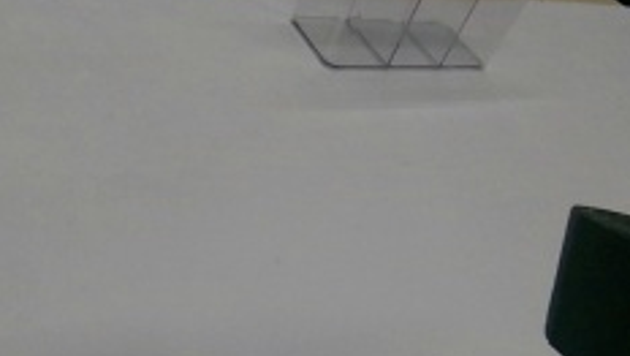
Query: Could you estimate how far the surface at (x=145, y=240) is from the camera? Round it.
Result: 22 cm
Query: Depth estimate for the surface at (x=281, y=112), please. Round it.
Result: 31 cm
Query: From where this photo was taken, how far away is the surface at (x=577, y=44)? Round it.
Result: 52 cm
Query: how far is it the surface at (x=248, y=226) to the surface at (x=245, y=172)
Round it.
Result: 3 cm
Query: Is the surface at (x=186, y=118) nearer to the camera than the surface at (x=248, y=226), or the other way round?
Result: The surface at (x=248, y=226)
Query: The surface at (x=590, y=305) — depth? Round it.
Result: 9 cm
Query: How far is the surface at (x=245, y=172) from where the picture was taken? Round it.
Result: 27 cm
